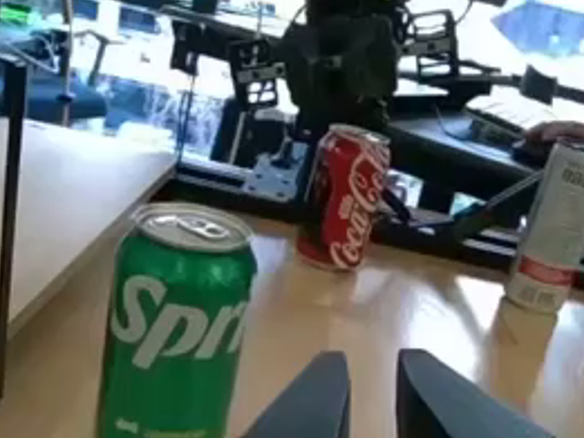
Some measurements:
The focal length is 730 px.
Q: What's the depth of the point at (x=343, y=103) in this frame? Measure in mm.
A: 710 mm.
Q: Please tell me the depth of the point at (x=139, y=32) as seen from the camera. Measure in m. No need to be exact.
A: 3.04 m.
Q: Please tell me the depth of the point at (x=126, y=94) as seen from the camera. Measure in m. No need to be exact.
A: 3.10 m.
